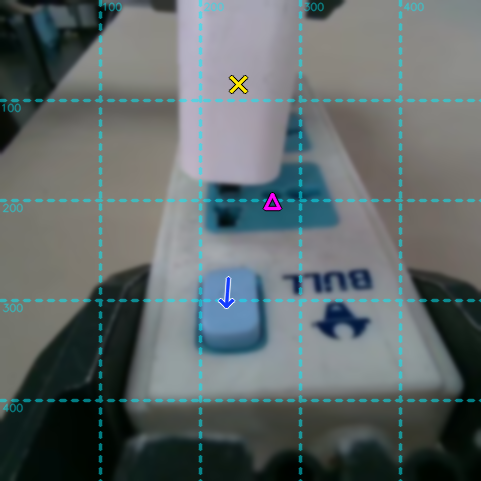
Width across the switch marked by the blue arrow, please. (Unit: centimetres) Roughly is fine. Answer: 1 cm.
